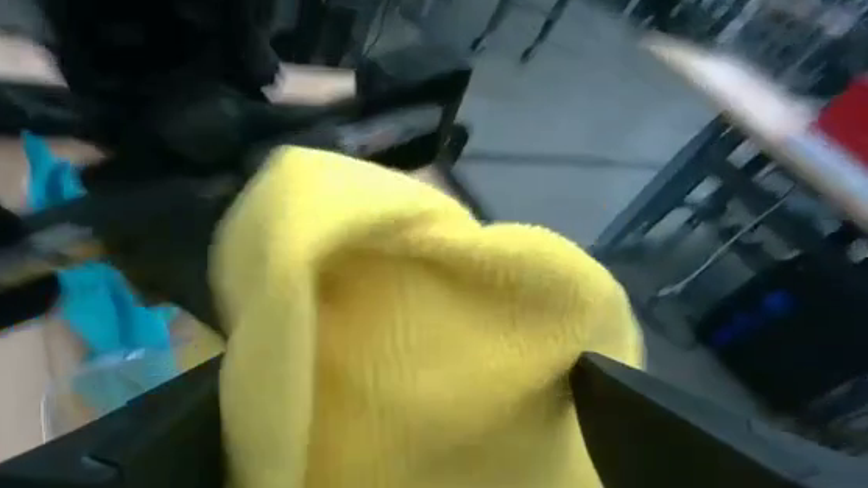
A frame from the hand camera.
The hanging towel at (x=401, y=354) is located 2 centimetres from the end effector's fingertips.
